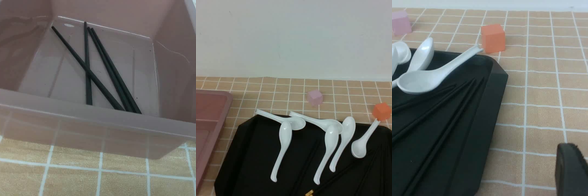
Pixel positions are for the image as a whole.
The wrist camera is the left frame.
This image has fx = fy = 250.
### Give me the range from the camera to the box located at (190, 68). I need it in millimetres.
It's about 263 millimetres away.

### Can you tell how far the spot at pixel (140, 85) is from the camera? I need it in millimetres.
328 millimetres, roughly.

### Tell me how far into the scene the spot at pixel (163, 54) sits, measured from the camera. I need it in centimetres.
About 35 centimetres from the camera.

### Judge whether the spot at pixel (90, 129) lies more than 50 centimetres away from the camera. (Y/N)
N.

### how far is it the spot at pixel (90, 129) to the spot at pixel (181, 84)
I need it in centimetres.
Roughly 13 centimetres.

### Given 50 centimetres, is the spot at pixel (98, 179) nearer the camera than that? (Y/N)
Y.

